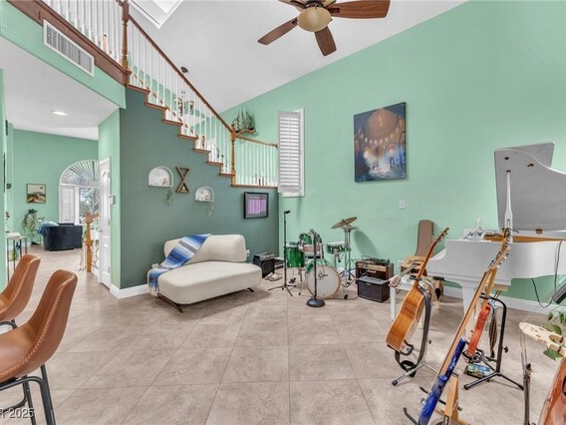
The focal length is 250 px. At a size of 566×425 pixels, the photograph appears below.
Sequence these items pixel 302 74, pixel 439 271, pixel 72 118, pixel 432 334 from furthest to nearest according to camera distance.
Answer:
pixel 302 74
pixel 72 118
pixel 432 334
pixel 439 271

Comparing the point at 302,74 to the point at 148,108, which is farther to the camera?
the point at 302,74

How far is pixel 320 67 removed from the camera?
15.6 feet

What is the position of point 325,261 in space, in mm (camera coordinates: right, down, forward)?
(583, 665, 3376)

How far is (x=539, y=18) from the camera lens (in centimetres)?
270

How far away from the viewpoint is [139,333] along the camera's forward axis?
8.37 feet

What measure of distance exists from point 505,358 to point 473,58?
3.45 m

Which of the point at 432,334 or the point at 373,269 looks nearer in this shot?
the point at 432,334

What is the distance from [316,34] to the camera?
2.75 metres

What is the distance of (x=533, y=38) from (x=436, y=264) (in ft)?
9.85

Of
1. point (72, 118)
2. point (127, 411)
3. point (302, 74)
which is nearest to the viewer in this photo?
point (127, 411)

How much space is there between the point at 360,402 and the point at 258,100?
237 inches

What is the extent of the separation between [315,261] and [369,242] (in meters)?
1.40

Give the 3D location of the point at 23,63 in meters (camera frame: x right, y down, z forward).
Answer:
(-2.39, -1.38, 2.48)

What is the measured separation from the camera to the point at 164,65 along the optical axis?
504cm

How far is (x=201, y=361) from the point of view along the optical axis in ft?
6.69

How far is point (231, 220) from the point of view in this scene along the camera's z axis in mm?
4782

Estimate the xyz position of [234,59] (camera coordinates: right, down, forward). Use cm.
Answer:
(-94, -303, 505)

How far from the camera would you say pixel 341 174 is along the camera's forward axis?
448 centimetres

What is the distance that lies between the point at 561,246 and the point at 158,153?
464cm

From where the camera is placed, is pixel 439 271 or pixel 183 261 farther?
pixel 183 261

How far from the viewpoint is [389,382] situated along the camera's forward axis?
67.2 inches

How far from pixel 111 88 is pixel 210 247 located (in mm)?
2432
